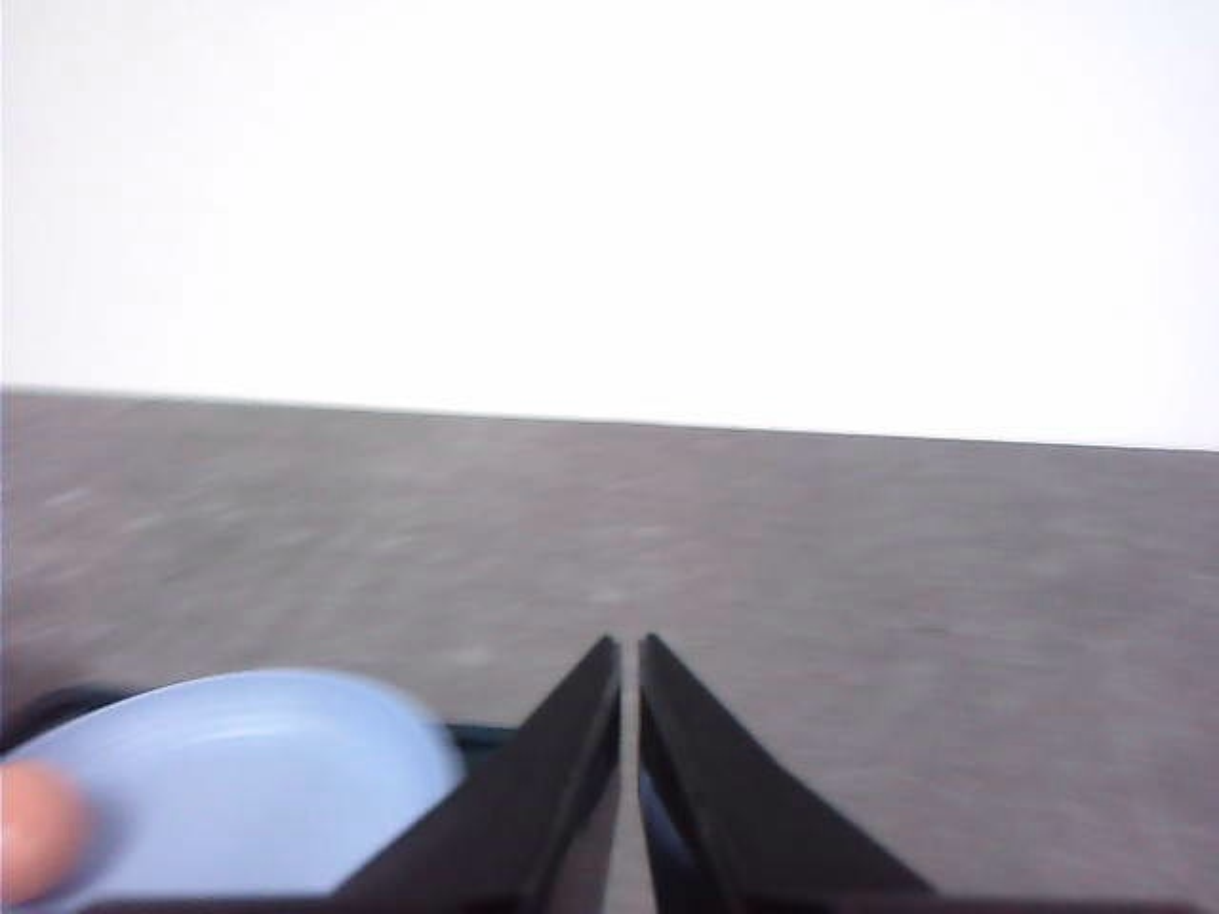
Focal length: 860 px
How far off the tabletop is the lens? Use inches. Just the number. 11.5
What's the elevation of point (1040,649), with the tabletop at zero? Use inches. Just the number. 0.0
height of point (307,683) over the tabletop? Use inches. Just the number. 1.1
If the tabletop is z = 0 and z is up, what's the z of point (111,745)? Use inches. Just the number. 0.8
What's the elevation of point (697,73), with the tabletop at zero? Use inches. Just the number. 11.0
